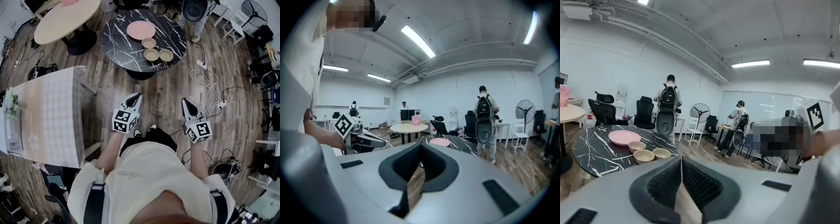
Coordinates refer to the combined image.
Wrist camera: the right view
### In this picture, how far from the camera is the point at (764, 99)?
322 cm

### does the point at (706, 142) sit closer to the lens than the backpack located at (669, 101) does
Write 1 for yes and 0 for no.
0

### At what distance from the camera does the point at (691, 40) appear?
272 cm

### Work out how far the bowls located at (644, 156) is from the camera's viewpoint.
43 cm

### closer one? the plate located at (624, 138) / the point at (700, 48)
the plate located at (624, 138)

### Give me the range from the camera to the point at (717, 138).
397 cm

